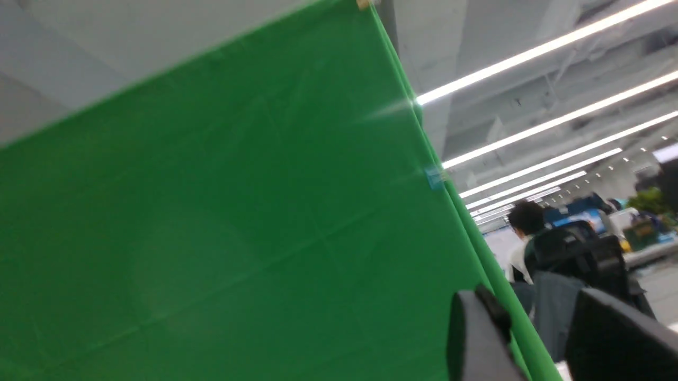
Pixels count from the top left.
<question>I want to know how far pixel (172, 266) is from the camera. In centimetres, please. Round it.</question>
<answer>~74 cm</answer>
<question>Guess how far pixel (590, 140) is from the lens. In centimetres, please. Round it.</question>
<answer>~511 cm</answer>
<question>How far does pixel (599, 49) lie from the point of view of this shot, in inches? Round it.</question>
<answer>~172 in</answer>
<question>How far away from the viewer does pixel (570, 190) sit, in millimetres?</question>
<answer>~5359 mm</answer>
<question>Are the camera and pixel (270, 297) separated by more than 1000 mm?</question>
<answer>no</answer>
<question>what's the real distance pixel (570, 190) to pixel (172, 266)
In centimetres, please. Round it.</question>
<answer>~537 cm</answer>
